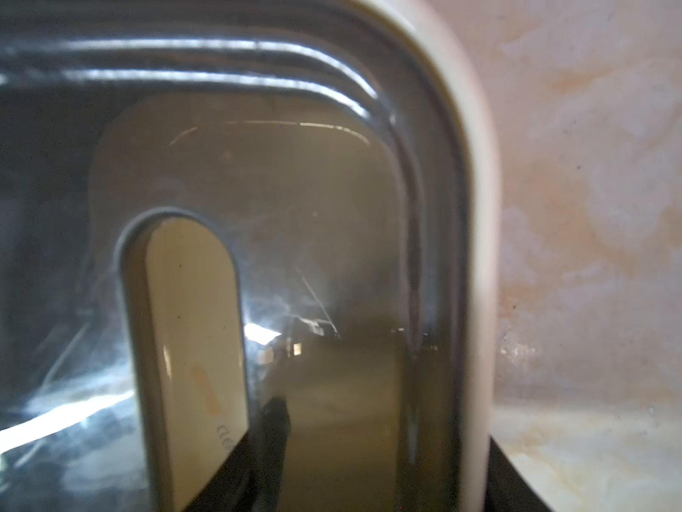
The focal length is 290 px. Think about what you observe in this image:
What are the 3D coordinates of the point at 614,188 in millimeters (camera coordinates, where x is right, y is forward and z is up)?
(96, 94, 22)

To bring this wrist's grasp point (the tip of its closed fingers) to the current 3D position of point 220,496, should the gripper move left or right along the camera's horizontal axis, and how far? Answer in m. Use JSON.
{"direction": "left", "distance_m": 0.031}

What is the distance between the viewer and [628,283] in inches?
3.83

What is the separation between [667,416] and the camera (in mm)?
100

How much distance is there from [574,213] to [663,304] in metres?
0.043

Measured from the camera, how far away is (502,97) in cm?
10.0

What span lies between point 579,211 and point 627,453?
0.295 feet

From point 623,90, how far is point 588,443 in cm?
12.3

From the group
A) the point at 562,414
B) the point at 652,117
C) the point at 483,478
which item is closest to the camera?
the point at 483,478

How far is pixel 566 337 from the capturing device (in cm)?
10.6

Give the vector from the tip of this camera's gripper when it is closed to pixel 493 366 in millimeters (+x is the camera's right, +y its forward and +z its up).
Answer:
(57, 20, 7)

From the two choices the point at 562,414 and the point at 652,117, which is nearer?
the point at 652,117

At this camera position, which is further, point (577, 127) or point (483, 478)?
point (577, 127)

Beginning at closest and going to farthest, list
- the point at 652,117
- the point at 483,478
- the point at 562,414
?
the point at 483,478, the point at 652,117, the point at 562,414

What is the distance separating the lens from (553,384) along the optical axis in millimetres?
110

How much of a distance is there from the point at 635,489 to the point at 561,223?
0.102 meters

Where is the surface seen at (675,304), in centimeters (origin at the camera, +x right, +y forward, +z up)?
(11.8, 9.4, -1.6)

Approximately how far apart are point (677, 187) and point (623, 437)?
0.289 ft

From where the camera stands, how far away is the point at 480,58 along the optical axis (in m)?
0.100

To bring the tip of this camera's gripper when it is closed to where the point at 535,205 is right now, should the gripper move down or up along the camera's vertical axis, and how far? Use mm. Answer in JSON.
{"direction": "up", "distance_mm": 67}

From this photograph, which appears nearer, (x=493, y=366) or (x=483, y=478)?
(x=483, y=478)

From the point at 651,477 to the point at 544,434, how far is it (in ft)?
0.128

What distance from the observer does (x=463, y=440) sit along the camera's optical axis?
77mm

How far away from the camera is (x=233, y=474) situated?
0.067 m

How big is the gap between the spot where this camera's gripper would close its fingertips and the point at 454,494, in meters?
0.050

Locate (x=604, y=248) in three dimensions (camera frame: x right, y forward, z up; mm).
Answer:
(95, 98, 3)

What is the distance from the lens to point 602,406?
10.5cm
